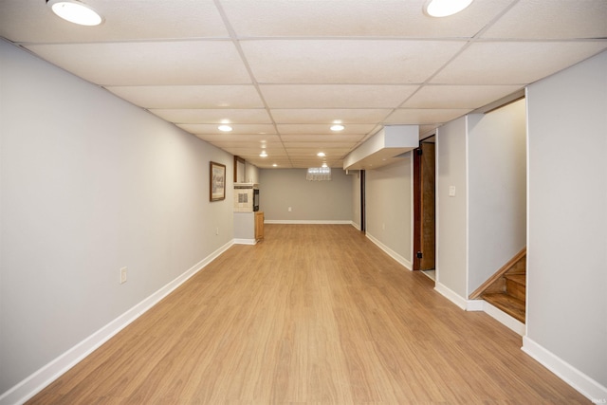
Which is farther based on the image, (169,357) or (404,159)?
(404,159)

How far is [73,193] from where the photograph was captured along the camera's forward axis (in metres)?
1.93

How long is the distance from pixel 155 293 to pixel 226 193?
2.96 m

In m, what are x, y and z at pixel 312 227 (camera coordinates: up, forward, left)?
(-0.87, 9.29, -0.32)

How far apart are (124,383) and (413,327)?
2.33 meters

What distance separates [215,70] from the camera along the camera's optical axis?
183cm

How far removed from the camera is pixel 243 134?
384 centimetres

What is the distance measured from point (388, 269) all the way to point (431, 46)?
3.53 m

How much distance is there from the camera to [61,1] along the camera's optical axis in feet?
3.81

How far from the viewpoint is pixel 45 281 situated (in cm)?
172

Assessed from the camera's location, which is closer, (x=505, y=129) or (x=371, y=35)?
(x=371, y=35)

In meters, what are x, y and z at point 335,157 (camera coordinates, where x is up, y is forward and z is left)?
(1.14, 6.75, -0.82)

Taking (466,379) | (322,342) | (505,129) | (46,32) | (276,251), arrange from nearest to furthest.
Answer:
(46,32) → (466,379) → (322,342) → (505,129) → (276,251)

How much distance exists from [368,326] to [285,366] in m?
0.93

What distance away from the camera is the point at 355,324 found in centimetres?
251

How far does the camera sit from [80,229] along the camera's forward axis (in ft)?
6.51

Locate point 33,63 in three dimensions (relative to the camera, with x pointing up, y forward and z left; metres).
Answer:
(0.87, 1.64, 1.68)

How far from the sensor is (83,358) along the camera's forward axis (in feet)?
6.51

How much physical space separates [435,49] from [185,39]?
1.44m

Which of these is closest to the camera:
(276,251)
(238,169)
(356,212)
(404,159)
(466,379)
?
(466,379)

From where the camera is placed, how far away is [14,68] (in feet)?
5.03

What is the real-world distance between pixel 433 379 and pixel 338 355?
26.2 inches
